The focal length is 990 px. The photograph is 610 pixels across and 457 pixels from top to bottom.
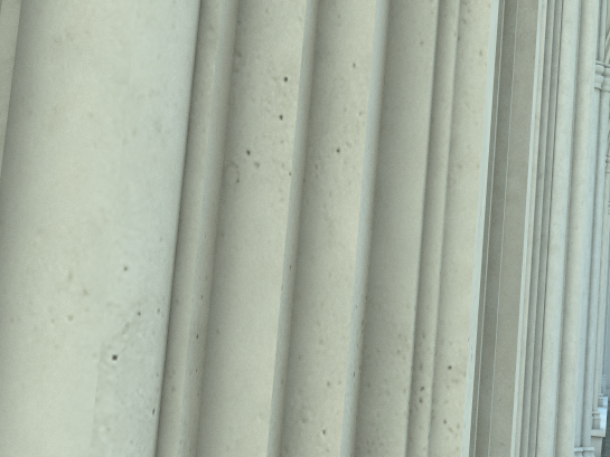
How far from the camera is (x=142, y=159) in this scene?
26.2 inches

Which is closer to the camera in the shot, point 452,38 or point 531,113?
point 452,38

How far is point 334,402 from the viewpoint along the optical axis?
0.71m

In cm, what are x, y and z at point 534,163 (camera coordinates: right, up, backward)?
(101, 29, -433)

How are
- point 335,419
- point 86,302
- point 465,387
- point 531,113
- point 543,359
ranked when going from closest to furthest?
point 86,302 → point 335,419 → point 465,387 → point 531,113 → point 543,359

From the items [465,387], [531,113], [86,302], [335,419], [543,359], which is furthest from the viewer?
[543,359]

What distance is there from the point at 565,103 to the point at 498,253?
348 cm

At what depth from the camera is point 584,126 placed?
450cm

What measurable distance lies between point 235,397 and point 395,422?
0.12m

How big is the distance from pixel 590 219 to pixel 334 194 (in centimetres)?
849

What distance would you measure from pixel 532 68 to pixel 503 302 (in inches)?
11.2

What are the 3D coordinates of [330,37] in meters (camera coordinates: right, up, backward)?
(0.02, 0.14, -0.74)

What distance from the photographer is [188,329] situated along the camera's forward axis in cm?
68

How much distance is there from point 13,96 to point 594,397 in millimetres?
13283

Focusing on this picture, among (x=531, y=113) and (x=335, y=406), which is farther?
(x=531, y=113)

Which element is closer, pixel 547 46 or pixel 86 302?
pixel 86 302

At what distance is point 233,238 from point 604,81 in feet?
28.9

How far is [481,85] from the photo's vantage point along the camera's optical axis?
78 cm

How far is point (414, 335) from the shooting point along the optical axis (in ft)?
2.47

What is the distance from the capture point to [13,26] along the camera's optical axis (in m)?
0.67

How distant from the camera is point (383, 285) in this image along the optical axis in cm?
75

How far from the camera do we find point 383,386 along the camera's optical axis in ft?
2.45

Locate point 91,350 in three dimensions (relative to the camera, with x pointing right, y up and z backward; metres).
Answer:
(-0.14, -0.08, -0.64)
